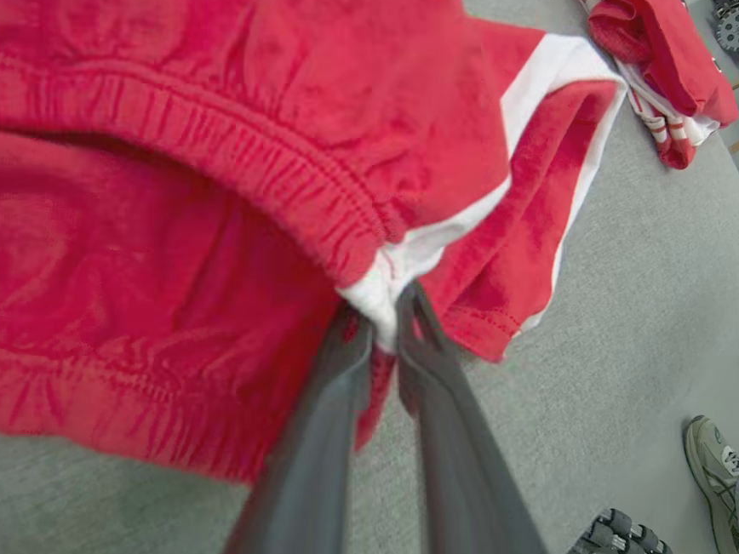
Query: Tell me the distance between the spot at (151, 216) and the garment near (125, 188). In cm, please. Roughly is fine. Reply in plain English.
Result: Around 1 centimeter, point to point.
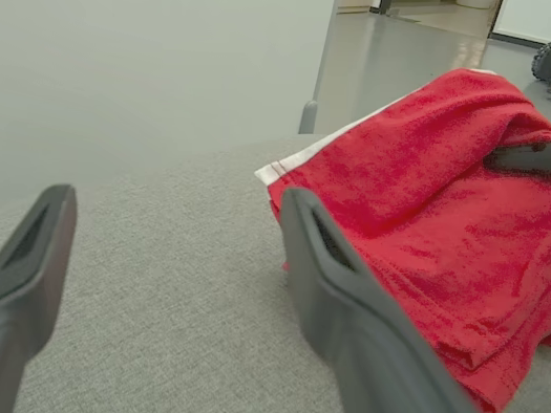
Query: Tell me the distance between the spot at (437, 220) and the spot at (470, 245). In cm, please. Roughly is fine. Reply in plain English.
Result: Around 2 centimeters, point to point.
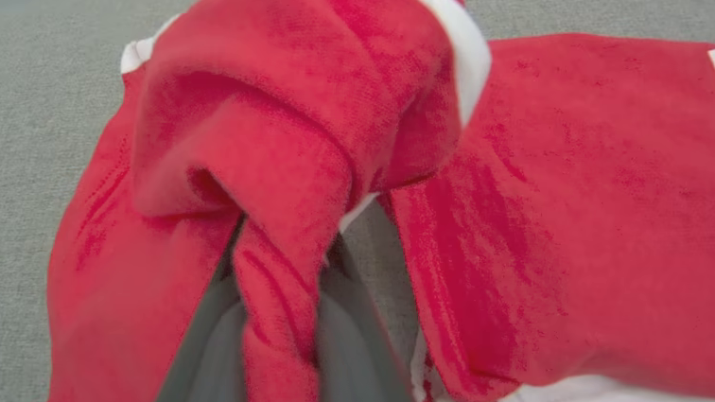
Query: Tell me the distance between the spot at (408, 224) and the garment near (285, 144). In cm, please. Roughly is fine. Reply in plain English.
Result: Around 10 centimeters, point to point.
